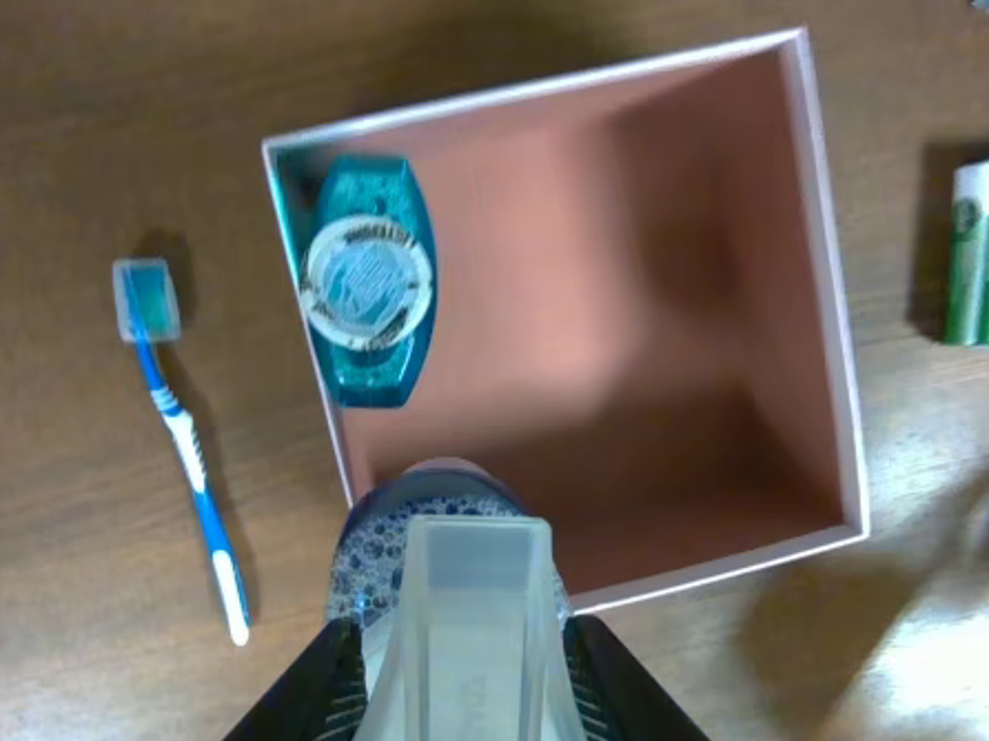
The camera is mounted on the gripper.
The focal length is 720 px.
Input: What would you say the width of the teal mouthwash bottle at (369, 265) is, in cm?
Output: 3.1 cm
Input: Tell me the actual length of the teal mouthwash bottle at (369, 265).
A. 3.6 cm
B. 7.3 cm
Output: B
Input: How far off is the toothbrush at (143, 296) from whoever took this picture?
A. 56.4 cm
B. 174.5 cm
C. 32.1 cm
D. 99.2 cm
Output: C
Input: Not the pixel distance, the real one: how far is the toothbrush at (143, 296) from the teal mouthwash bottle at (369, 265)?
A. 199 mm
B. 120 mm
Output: A
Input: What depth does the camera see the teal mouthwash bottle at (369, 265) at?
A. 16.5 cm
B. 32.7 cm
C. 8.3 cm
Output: A
